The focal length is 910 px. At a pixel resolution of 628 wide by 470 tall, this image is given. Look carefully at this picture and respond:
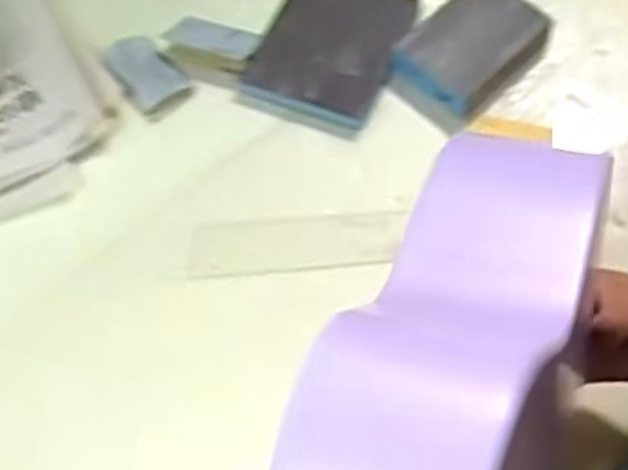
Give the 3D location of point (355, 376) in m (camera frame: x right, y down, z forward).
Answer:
(0.013, 0.044, 0.284)

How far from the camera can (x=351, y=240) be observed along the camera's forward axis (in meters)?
0.608

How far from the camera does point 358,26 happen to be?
2.171 feet

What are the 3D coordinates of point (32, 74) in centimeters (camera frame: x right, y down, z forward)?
(-20.4, -11.7, 69.1)

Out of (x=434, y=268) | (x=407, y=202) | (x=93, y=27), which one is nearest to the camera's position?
(x=434, y=268)

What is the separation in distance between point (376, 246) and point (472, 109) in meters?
0.123

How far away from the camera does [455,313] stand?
31.6 cm

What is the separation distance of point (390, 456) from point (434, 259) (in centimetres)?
9.6

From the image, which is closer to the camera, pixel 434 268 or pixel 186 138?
pixel 434 268

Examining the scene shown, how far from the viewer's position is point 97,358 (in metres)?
0.606

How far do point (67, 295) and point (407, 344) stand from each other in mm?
360

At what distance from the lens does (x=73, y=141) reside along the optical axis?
66.3 centimetres

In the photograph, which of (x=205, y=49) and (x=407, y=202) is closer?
(x=407, y=202)

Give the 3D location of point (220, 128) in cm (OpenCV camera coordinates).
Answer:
(-6.6, -7.6, 66.1)

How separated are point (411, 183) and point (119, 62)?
0.798 ft

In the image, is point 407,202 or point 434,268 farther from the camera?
point 407,202

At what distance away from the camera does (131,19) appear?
0.873 meters

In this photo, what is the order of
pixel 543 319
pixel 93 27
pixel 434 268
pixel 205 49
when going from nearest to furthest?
1. pixel 543 319
2. pixel 434 268
3. pixel 205 49
4. pixel 93 27

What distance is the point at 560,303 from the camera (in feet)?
1.061

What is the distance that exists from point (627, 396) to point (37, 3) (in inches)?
20.22

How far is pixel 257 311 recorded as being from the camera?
2.002 feet

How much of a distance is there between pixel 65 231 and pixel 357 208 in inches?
7.71

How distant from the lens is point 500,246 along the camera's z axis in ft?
1.173
